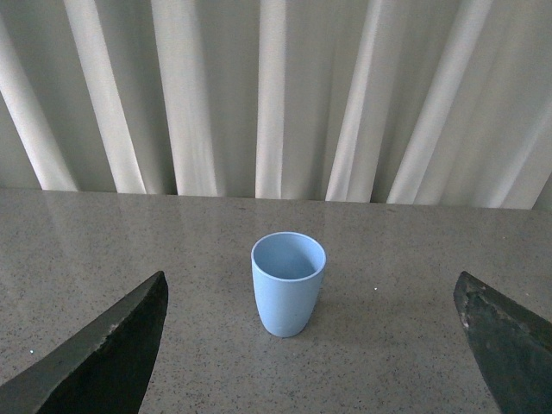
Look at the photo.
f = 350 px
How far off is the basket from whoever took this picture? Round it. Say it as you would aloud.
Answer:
Basket not visible
